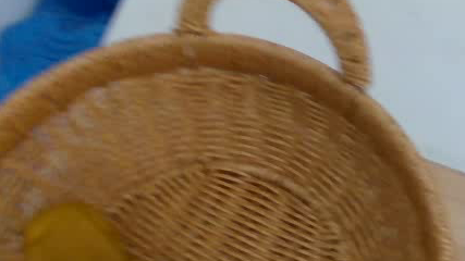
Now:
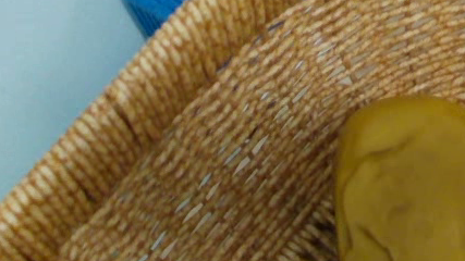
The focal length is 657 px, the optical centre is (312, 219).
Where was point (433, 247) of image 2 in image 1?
[83, 259]
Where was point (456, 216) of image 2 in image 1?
[94, 242]
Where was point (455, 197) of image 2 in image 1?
[94, 233]
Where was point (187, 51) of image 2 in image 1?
out of view
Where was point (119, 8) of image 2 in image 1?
out of view
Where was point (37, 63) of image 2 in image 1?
out of view
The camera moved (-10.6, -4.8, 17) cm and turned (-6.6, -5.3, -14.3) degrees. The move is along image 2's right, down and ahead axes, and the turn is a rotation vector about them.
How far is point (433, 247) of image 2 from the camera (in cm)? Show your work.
Same point in image 1: (83, 259)
Lens distortion: small
Corrected for the turn = (83, 259) rotated by (6.6, 5.3, 14.3) degrees = (154, 135)
Parallax in x = 154 - 433 = -279 px
Pixels from centre = 154 - 312 = -158 px
Depth = (focal length * move right - pixels from centre * move ahead) / parallax = (657 * (-10.6) - (-158) * 17) / (-279) = (-6964.2 - (-2686)) / (-279) = -4278.2 / (-279) = 15.3 cm
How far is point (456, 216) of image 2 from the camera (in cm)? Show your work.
Same point in image 1: (94, 242)
Lens distortion: small
Corrected for the turn = (94, 242) rotated by (6.6, 5.3, 14.3) degrees = (168, 121)
Parallax in x = 168 - 456 = -288 px
Pixels from centre = 168 - 312 = -144 px
Depth = (focal length * move right - pixels from centre * move ahead) / parallax = (657 * (-10.6) - (-144) * 17) / (-288) = (-6964.2 - (-2448)) / (-288) = -4516.2 / (-288) = 15.7 cm
